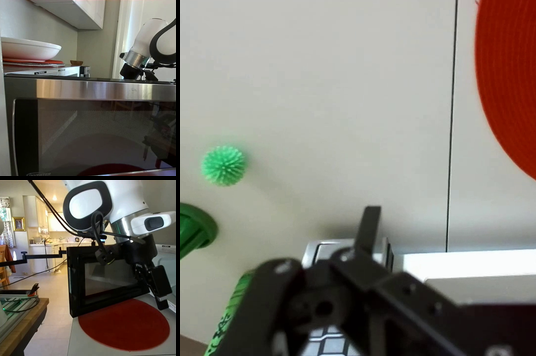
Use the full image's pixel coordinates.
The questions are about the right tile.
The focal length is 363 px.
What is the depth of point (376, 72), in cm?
30.3
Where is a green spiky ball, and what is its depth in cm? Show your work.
Location: (224, 165)
Opposite edges: (214, 184), (233, 146)
Apparent size = √((233 − 214)² + (184 − 146)²) = 42 px
Physical size ≈ 4.0 cm
Distance = focal length × physical size ÷ apparent size = 363 × 4.0 ÷ 42 = 34.6 cm
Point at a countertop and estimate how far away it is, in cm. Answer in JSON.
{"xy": [342, 89], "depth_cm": 31.4}
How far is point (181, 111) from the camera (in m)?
0.34
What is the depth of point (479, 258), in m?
0.40
